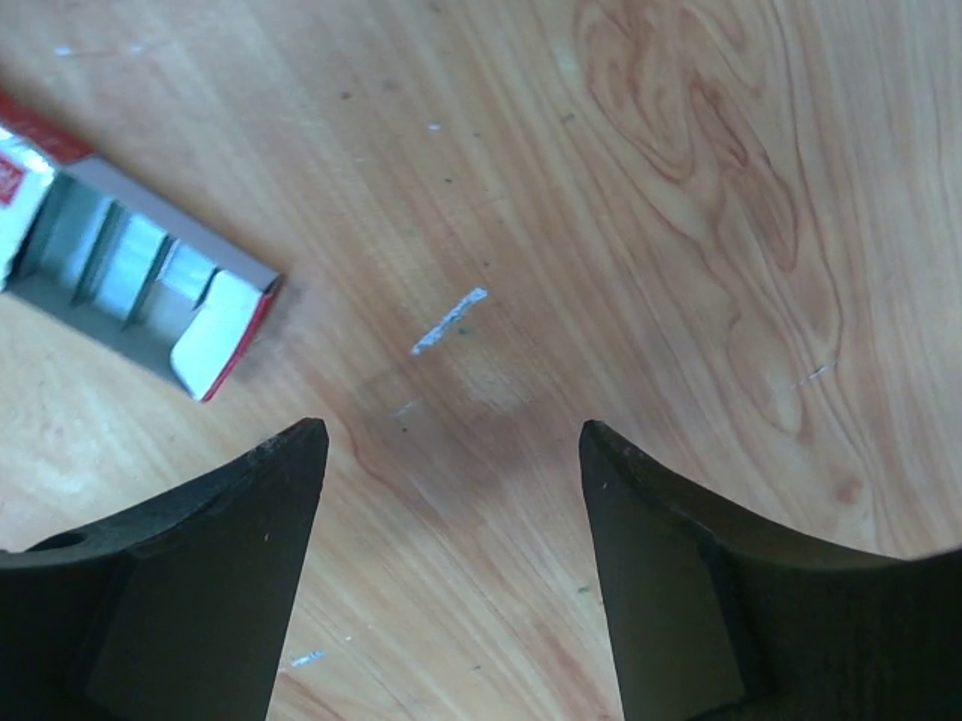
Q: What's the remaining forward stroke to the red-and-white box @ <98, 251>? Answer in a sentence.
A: The fingertips would come level with the red-and-white box @ <98, 251> after a forward move of 2.9 cm.
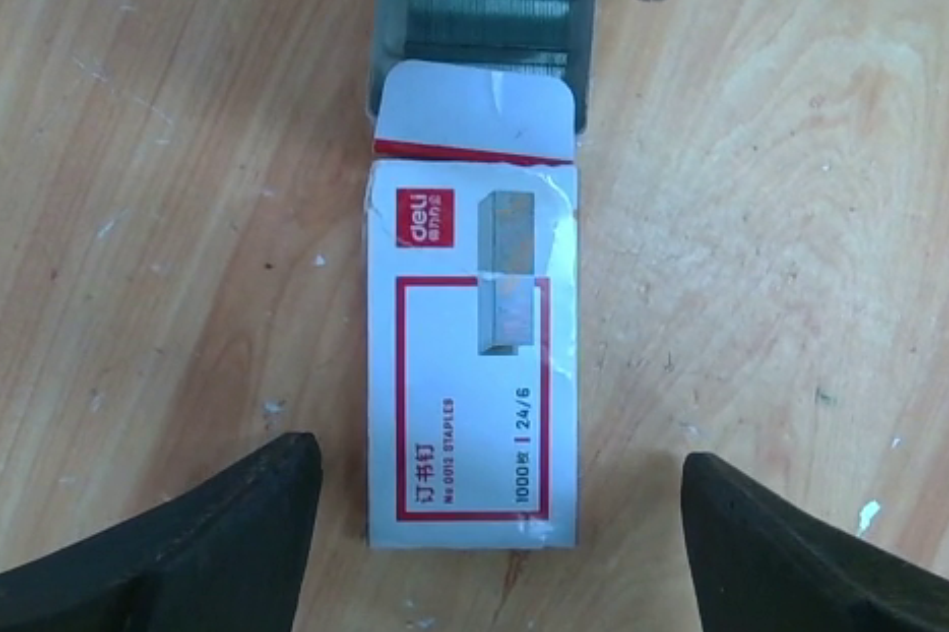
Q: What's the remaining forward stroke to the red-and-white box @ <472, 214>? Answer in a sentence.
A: The fingertips would come level with the red-and-white box @ <472, 214> after a forward move of 2.6 cm.
